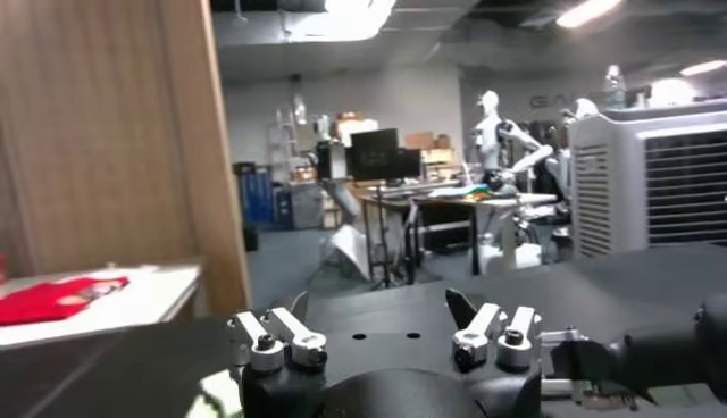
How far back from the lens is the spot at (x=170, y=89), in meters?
1.308 m.

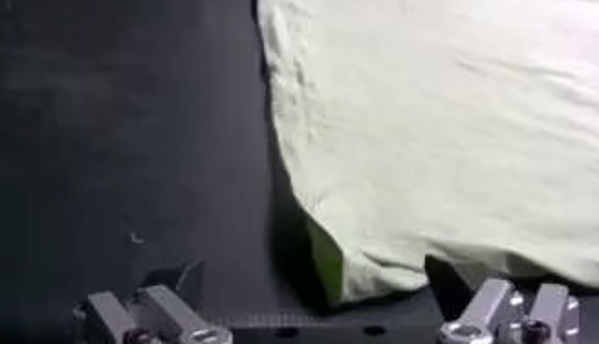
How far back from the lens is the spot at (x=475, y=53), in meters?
0.458 m.

